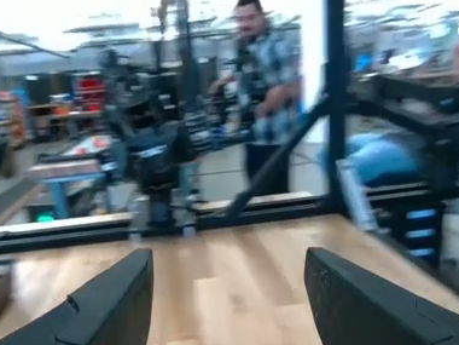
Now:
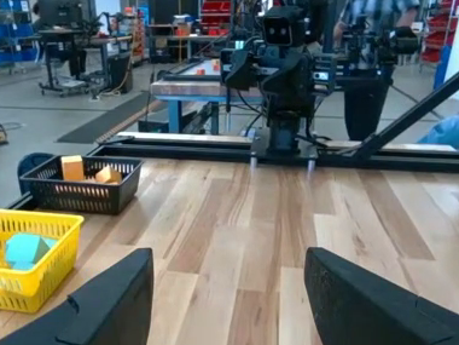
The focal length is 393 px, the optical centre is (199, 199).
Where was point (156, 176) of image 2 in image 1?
[37, 270]
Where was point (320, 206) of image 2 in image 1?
[201, 271]
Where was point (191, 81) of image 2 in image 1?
[72, 161]
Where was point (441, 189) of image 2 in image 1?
[302, 233]
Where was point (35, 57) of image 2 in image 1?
out of view
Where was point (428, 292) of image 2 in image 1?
[297, 336]
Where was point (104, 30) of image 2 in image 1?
out of view
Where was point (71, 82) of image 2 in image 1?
out of view
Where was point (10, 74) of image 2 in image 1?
out of view
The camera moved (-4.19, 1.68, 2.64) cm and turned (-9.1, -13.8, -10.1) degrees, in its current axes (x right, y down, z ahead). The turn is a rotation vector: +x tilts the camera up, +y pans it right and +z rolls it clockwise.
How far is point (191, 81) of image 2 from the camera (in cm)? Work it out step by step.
Match in image 1: (72, 161)
Lens distortion: small
Without the rotation = (72, 161) rotated by (9.1, 13.8, 10.1) degrees = (182, 86)
Disparity in x = 182 − 191 = -9 px, too small to triangulate
Estimated depth ≈ 173.9 cm
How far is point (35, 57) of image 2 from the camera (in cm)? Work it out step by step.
Match in image 1: out of view, so can't triangulate
Estimated depth ≈ 516.5 cm
